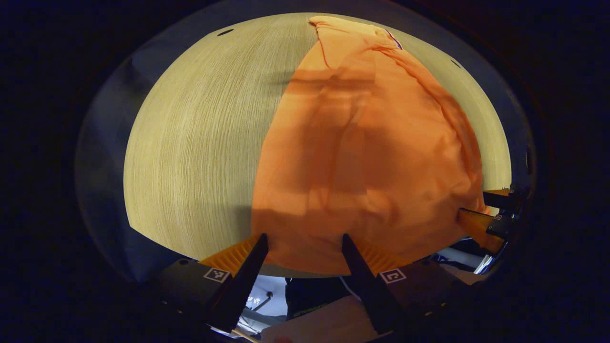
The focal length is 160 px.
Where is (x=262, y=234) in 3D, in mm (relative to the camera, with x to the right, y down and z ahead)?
(-43, 66, 139)

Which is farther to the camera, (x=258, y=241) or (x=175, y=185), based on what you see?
(x=175, y=185)

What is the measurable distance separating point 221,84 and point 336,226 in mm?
256

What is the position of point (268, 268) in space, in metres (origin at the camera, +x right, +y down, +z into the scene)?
(-0.042, 0.119, 0.141)

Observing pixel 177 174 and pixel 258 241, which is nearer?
pixel 258 241

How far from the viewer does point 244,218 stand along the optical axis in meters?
0.145

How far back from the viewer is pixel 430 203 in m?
0.131

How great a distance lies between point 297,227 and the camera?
5.48 inches

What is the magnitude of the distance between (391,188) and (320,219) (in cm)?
8.0

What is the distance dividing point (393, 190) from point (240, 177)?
15.8cm

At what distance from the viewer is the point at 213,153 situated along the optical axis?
15.0 centimetres

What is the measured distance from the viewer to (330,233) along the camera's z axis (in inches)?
5.36

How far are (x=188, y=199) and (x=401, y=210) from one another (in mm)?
248

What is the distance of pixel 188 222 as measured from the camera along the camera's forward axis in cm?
14.6

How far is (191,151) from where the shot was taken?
0.152 m

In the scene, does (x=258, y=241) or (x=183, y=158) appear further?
(x=183, y=158)

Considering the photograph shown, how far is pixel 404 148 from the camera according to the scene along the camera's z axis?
0.449ft
